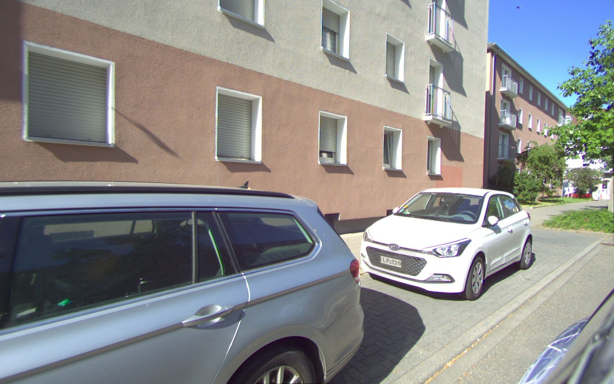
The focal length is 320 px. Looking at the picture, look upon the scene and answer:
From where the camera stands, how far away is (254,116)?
23.4 ft

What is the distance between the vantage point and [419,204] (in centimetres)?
553

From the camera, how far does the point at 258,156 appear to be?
7066mm

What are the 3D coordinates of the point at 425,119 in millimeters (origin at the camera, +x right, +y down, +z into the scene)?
(4487, -2439, 11648)

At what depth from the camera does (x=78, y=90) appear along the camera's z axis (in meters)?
5.10

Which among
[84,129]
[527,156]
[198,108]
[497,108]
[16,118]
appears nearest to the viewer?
[16,118]

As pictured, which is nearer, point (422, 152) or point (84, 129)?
point (84, 129)

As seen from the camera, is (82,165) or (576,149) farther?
(576,149)

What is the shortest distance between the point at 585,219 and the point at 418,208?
11.4m

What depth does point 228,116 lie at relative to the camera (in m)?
6.83

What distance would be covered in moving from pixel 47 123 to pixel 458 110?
1369 cm

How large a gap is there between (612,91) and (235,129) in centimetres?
1431

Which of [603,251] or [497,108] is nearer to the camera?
[603,251]

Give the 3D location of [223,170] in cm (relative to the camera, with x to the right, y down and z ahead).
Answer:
(-161, -35, 639)

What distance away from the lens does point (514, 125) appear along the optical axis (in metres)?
27.5

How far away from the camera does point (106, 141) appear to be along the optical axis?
17.4ft

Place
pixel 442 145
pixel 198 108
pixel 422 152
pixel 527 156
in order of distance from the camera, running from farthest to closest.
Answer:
pixel 527 156
pixel 442 145
pixel 422 152
pixel 198 108

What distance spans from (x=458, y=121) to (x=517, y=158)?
760 inches

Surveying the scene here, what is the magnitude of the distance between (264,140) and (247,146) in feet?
1.41

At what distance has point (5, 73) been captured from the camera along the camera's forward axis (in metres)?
4.29

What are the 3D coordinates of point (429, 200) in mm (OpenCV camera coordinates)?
(2530, 242, 6356)

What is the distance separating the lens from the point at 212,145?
6219 millimetres

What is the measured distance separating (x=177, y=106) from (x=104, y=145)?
140 cm
